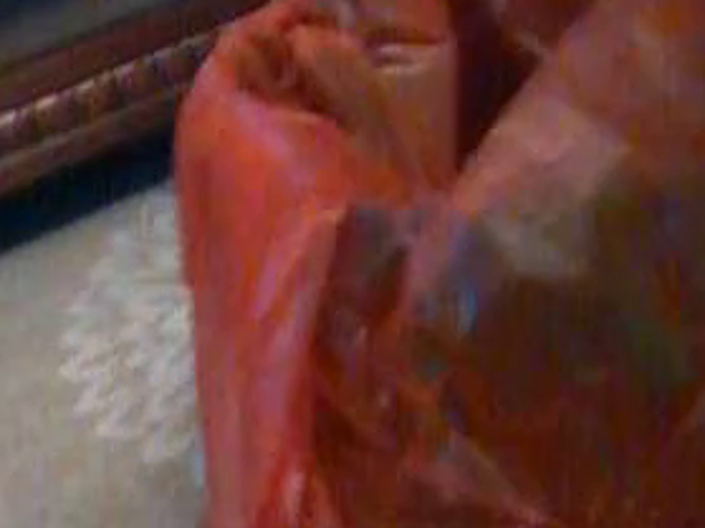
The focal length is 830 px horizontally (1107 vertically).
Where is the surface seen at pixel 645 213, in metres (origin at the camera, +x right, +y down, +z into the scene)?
(0.074, -0.009, 0.233)

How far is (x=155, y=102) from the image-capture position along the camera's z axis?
80.6 cm

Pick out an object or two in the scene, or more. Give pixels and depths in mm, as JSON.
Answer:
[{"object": "bag", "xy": [572, 357], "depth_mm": 238}]

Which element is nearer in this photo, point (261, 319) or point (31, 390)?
point (261, 319)

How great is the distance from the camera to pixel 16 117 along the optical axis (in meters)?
0.746

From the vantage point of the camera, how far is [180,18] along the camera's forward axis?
2.630ft

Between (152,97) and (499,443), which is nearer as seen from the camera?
(499,443)

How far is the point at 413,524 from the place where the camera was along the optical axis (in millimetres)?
256

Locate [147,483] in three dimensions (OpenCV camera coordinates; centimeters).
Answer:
(-14.9, 11.9, 57.8)

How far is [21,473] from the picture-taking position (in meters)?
0.598

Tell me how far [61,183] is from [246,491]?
77.0cm

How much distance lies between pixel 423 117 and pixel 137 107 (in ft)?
1.626

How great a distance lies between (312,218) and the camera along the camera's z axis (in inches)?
9.66

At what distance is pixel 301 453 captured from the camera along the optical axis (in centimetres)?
25.5

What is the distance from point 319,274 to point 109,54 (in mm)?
599

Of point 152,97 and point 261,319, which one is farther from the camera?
point 152,97

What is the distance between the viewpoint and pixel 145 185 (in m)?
0.917

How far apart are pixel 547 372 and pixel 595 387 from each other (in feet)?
0.045
